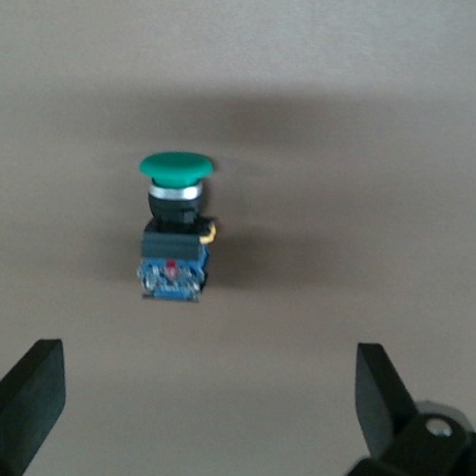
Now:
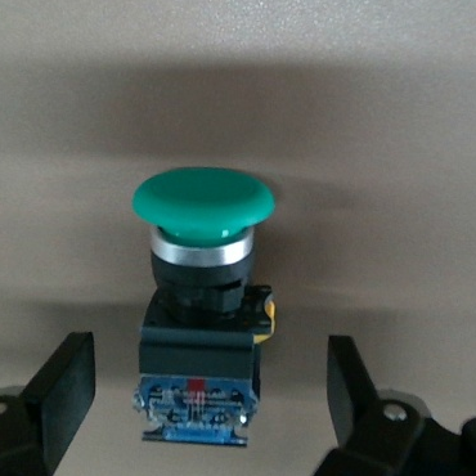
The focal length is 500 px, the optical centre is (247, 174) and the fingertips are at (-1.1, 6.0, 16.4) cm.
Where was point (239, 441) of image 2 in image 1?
[194, 298]
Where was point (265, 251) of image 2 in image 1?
[213, 197]
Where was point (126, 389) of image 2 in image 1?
[132, 273]
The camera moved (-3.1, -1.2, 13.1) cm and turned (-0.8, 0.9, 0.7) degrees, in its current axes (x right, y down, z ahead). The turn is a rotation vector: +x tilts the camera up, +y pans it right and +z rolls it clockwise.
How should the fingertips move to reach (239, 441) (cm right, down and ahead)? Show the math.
Match in image 1: (194, 298)
Lens distortion: small
Without the rotation = (194, 298) rotated by (0.8, -0.9, -0.7) degrees = (188, 292)
Disparity in y = 292 − 441 = -149 px
Pixels from centre = 292 − 174 = 118 px
Depth = (focal length × move down − pixels from centre × move ahead) / disparity = (500 × (-1.2) − 118 × 13.1) / (-149) = (-600 − 1545.8) / (-149) = -2145.8 / (-149) = 14.4 cm
Right of the camera = (x − centre x) × depth / focal length = (239 − 247) × 14.4 / 500 = -0.2 cm
Down from the camera = (y − centre y) × depth / focal length = (441 − 174) × 14.4 / 500 = 7.7 cm
Offset = (right, down, depth) − fingertips = (-0.2, 7.7, 14.4) − (-1.1, 6.0, 16.4) = (0.9, 1.7, -2.0) cm
Would closing now pinch that exact spot? maybe
